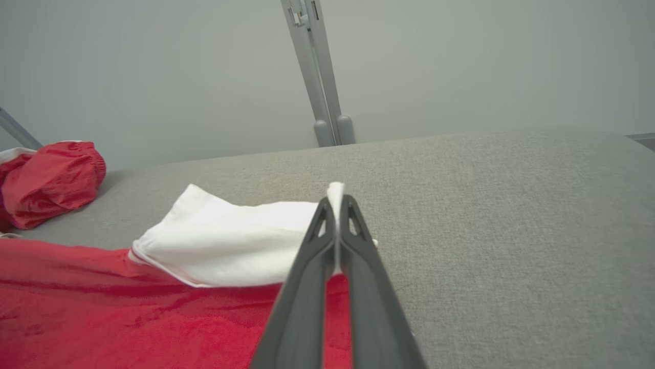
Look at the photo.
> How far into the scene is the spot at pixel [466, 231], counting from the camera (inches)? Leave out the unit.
8.7
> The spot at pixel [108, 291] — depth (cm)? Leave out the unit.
23.1
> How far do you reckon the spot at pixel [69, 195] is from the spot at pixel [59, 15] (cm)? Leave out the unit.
45.2
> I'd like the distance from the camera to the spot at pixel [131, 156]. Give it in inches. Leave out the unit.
31.6
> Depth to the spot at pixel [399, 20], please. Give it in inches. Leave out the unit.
19.5
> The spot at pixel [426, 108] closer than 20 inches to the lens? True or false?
false
